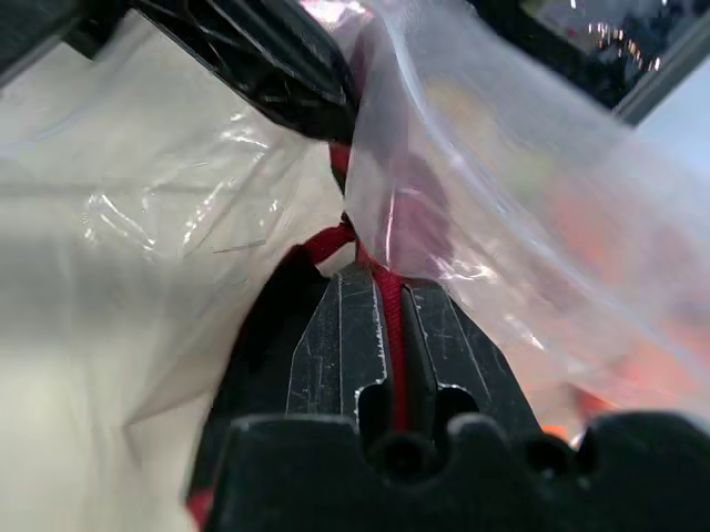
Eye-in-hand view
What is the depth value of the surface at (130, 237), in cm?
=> Approximately 25.0 centimetres
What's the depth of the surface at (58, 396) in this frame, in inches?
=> Approximately 7.1 inches
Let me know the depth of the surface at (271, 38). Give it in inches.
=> Approximately 4.3 inches
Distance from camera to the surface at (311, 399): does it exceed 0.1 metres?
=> No
